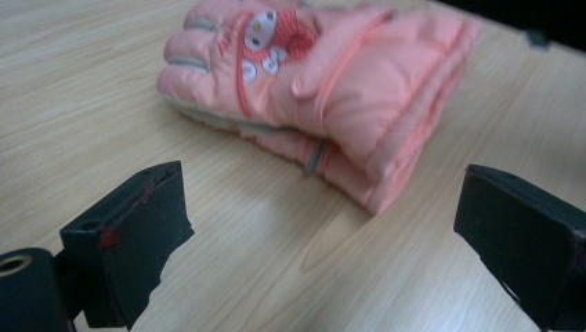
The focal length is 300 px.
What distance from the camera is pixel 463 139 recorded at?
0.825 feet

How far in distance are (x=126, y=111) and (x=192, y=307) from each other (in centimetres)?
16.8

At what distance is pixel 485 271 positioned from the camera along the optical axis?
17.6 cm

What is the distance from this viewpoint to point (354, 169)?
0.629ft

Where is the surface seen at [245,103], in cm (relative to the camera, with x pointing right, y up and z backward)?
(-3.0, 4.0, -19.0)

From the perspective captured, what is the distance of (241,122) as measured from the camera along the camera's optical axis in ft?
0.703

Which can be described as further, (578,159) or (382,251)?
(578,159)

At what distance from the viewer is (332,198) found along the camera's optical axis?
0.202 m

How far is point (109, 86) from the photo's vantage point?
0.849 feet

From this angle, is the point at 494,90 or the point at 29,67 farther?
the point at 494,90

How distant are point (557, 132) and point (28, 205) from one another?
0.411 m

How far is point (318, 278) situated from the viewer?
6.56 inches

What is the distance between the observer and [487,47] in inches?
14.27

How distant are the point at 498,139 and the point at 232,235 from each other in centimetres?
23.4

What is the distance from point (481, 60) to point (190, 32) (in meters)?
0.318

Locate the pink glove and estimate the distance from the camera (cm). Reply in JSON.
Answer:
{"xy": [325, 90], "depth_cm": 16.7}

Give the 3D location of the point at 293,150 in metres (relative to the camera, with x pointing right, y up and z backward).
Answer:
(0.000, 0.011, -0.210)

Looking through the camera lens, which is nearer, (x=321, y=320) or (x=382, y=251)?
(x=321, y=320)
